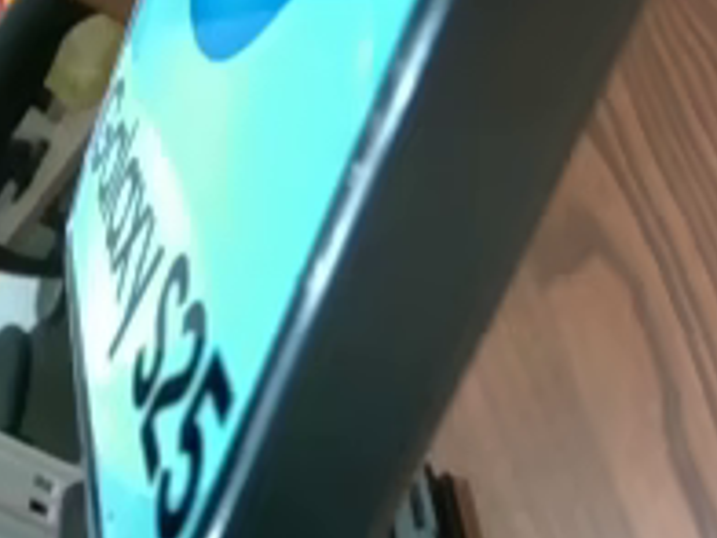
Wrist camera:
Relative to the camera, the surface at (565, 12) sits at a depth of 44 mm.
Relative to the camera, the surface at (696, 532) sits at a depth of 493 mm.
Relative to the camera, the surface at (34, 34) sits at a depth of 1261 mm.
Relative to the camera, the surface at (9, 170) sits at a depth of 1345 mm.
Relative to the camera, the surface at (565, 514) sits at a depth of 552 mm.
